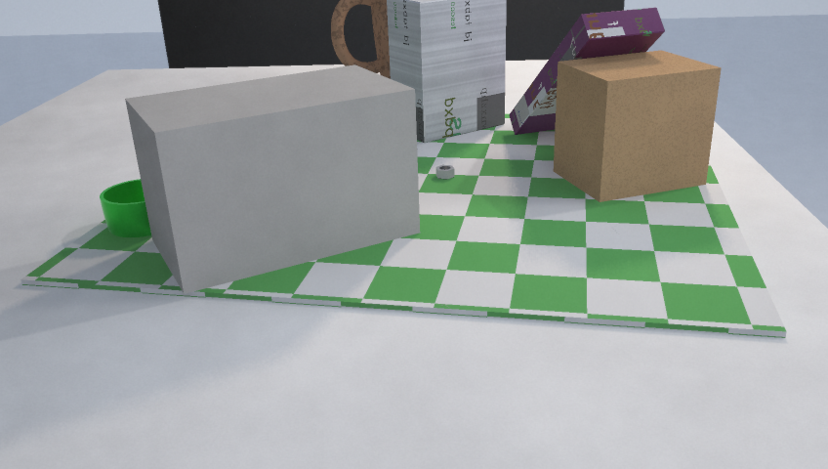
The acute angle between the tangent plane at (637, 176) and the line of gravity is 0°.
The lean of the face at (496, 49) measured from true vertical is 0°.
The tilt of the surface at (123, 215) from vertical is 1°.
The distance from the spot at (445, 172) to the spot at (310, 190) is 11.9 cm.
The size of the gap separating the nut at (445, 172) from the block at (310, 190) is 4.5 cm.
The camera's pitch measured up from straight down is 66°.
